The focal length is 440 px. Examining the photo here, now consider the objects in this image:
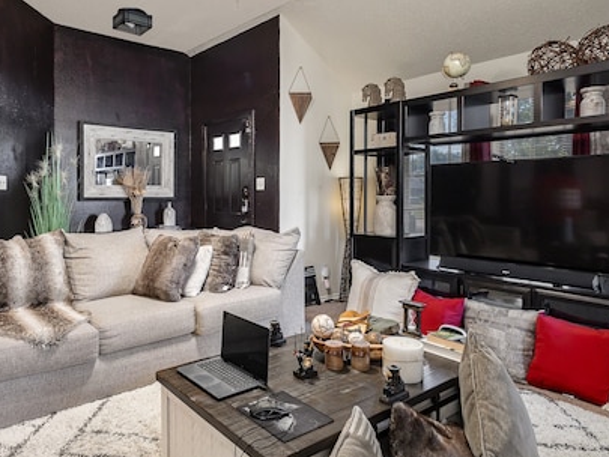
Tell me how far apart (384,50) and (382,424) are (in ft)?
11.4

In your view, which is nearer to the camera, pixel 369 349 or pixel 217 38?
pixel 369 349

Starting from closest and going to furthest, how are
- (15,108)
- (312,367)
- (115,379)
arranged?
(312,367)
(115,379)
(15,108)

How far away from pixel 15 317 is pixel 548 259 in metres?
3.35

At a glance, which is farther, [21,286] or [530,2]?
[530,2]

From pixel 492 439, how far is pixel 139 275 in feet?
7.97

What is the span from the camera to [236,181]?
15.8ft

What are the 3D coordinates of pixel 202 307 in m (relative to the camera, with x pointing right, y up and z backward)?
(-0.67, -0.50, -2.84)

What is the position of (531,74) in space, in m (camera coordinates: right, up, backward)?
(1.54, 1.07, -3.18)

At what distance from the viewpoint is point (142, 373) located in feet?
8.55

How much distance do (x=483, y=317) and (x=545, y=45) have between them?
1880mm

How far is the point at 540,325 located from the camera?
2858 millimetres

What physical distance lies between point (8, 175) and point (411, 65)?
3.79m

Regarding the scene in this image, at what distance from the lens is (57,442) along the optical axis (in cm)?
201

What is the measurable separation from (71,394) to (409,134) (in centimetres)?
310

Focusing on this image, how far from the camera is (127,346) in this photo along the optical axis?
250cm

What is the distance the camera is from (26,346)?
2102 mm

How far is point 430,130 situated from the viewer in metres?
3.71

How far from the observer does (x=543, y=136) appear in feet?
11.3

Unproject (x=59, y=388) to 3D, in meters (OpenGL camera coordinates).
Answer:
(-1.30, -0.84, -2.27)

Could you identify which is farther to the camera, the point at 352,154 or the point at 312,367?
the point at 352,154

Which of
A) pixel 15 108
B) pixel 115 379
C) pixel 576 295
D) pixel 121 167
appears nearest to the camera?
pixel 115 379

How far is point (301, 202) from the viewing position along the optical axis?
453cm
